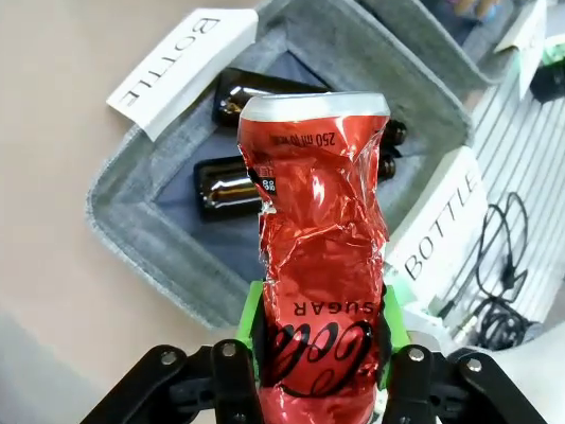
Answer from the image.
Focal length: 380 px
depth reading for the point at (2, 381) - 306 millimeters
the point at (211, 339) camera range - 368 millimeters
camera range to the point at (279, 153) - 123 millimeters
sensor-to-point at (522, 82) distance - 406 millimeters
more distant: the point at (302, 272) or the point at (217, 194) - the point at (217, 194)
lens-to-point at (330, 20) distance - 336 millimeters
